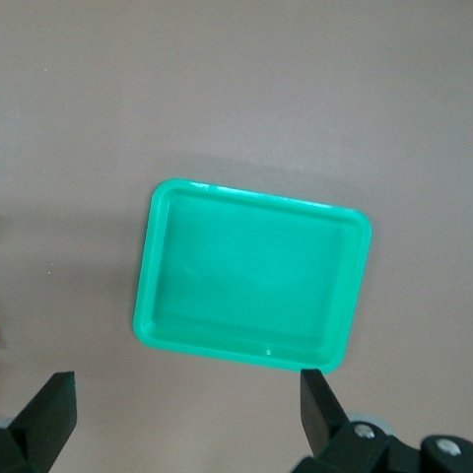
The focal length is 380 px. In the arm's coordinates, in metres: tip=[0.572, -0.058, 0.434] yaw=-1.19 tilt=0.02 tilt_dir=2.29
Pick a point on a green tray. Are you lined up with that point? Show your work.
Green tray: pixel (251, 278)
Where the gripper would land: (208, 241)
Offset right in the image ≈ 0.068 m
Offset up in the image ≈ -0.059 m
Image right, in the arm's axes = (cos(yaw), sin(yaw)) = (cos(-1.19), sin(-1.19)) = (0.372, -0.928)
Image up, in the arm's axes = (-sin(yaw), cos(yaw)) = (0.928, 0.372)
Move = offset right × image right + offset up × image up = 0.068 × (0.372, -0.928) + (-0.059) × (0.928, 0.372) = (-0.029, -0.085) m
Goal = tip + move = (0.572, -0.058) + (-0.029, -0.085) = (0.543, -0.143) m
Length of the move = √((-0.029)² + (-0.085)²) = 0.090 m
Lined up (within 0.02 m)? 0.090 ≥ 0.02, so no
